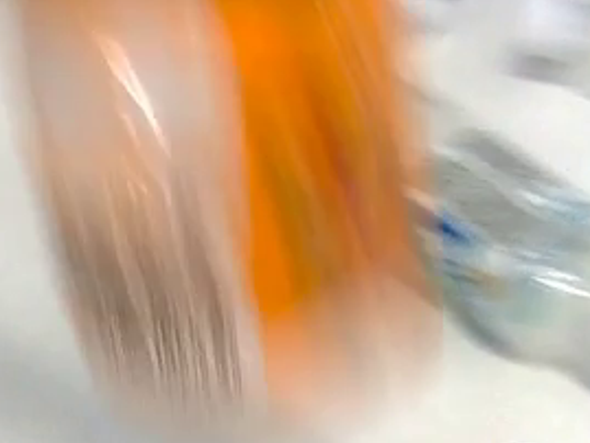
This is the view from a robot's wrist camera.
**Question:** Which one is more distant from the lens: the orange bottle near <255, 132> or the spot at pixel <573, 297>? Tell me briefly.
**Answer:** The spot at pixel <573, 297> lies farther out.

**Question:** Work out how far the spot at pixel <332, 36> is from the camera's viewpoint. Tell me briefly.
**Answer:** The spot at pixel <332, 36> sits about 13.5 centimetres away.

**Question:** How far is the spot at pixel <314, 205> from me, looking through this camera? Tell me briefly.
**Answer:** 14.5 centimetres.

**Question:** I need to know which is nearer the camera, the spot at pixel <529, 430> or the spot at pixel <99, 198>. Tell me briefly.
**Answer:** It looks like the spot at pixel <99, 198> is nearer.

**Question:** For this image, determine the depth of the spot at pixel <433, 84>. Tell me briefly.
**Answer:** Close to 53.7 centimetres.

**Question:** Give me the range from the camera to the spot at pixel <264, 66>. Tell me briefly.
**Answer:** About 13.3 centimetres.

